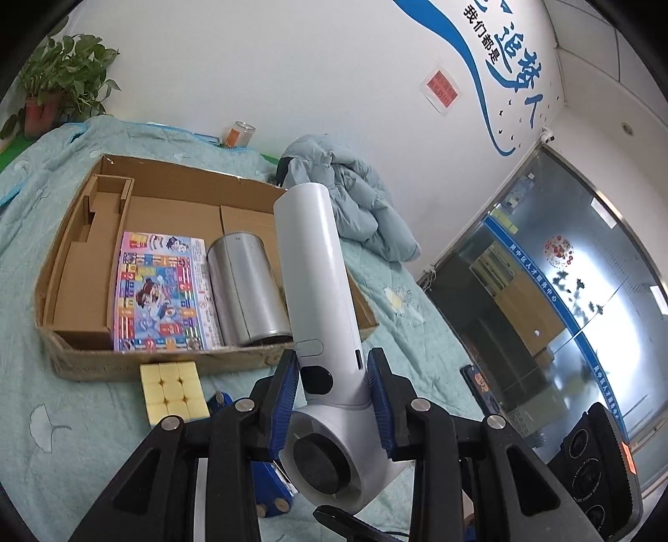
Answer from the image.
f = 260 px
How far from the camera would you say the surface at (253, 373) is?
0.331 metres
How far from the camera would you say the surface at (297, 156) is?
0.712 metres
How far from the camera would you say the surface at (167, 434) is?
0.056 metres
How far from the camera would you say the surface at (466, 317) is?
2.547 metres
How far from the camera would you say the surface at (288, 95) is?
0.818 metres
